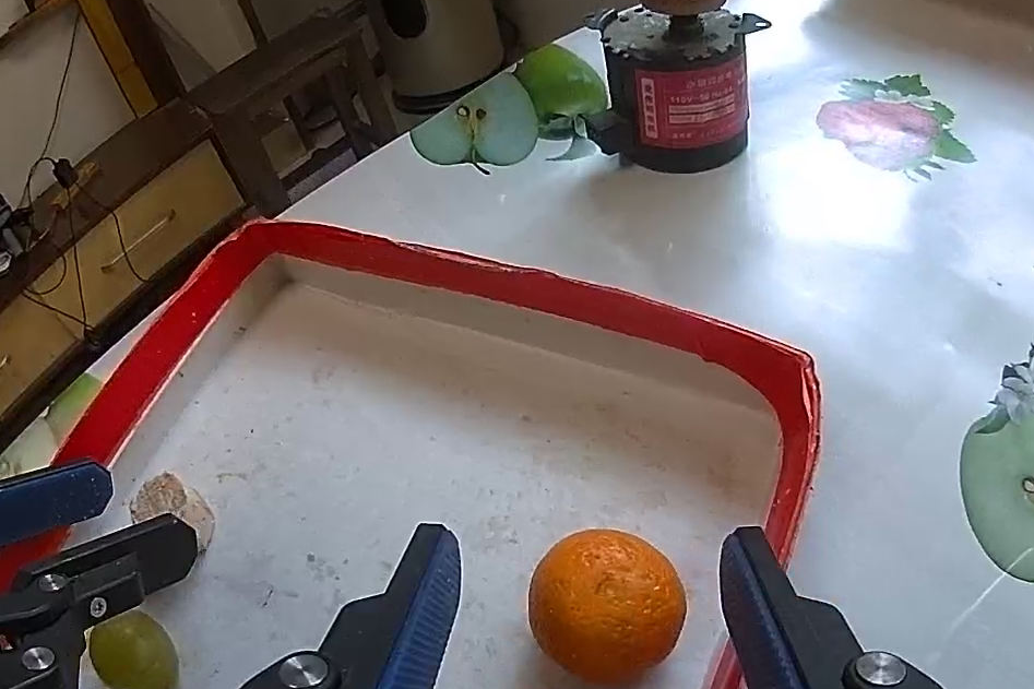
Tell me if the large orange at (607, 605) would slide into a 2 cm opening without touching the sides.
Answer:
No
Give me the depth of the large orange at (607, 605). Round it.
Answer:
About 13 cm
